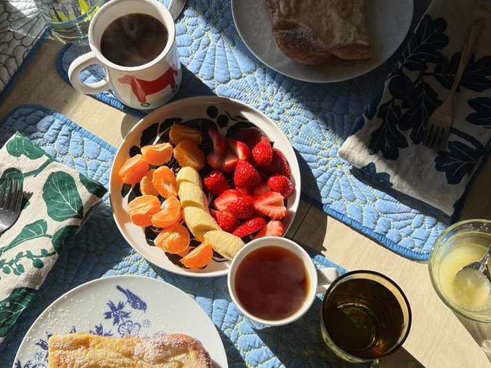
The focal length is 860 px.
**Question:** Can the hand, opened 4 in, get around the fruit bowl @ column 213, row 192?
**Answer:** no

